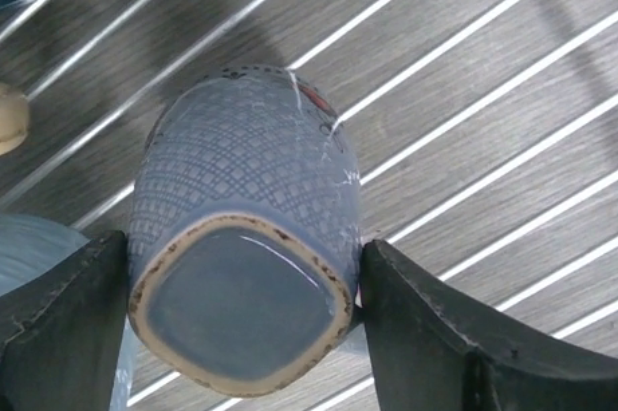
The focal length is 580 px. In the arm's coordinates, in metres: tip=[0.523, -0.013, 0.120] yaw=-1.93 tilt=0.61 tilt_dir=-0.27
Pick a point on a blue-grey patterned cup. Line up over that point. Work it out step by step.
Blue-grey patterned cup: pixel (244, 234)
Where the gripper would land: (243, 251)
Error right in the image ≈ 0.003 m
Error up in the image ≈ 0.015 m
Image right, in the arm's axes = (cos(yaw), sin(yaw)) = (cos(-1.93), sin(-1.93)) = (-0.352, -0.936)
Image up, in the arm's axes = (-sin(yaw), cos(yaw)) = (0.936, -0.352)
Move = error right × image right + error up × image up = 0.003 × (-0.352, -0.936) + 0.015 × (0.936, -0.352) = (0.013, -0.008) m
Target = tip + move = (0.523, -0.013) + (0.013, -0.008) = (0.536, -0.021) m
Length of the move = √(0.013² + (-0.008)²) = 0.015 m
Already lined up (within 0.02 m)? 0.015 < 0.02, so yes
